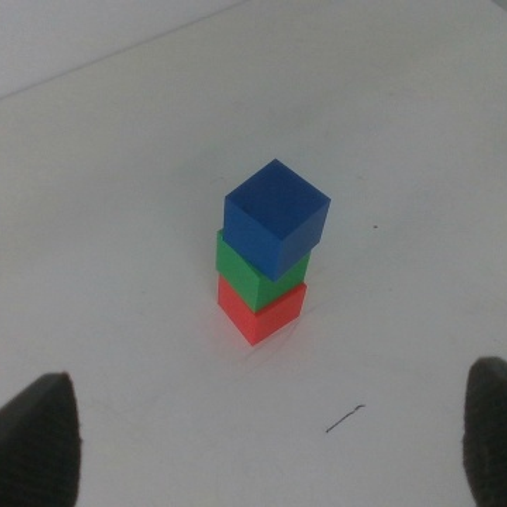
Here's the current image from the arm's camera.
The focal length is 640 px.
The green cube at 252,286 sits 34 cm from the gripper's fingertips.
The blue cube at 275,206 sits 31 cm from the gripper's fingertips.
